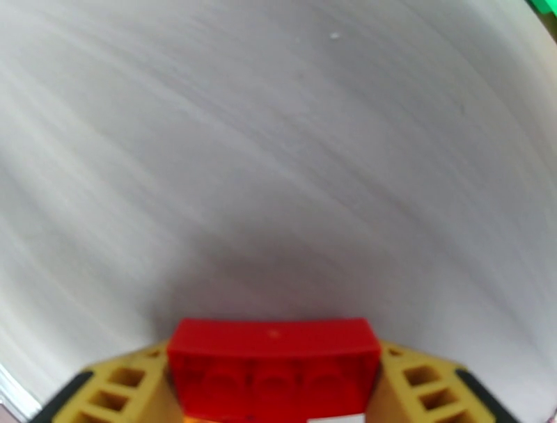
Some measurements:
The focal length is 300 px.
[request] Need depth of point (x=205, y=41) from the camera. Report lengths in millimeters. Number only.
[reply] 81
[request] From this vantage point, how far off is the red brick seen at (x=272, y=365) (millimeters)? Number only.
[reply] 73
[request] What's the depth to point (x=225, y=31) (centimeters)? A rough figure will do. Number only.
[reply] 8
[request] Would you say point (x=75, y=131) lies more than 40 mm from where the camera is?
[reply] Yep.
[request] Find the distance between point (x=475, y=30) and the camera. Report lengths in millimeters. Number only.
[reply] 78
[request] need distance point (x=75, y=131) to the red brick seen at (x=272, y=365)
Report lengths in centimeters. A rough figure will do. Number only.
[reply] 11
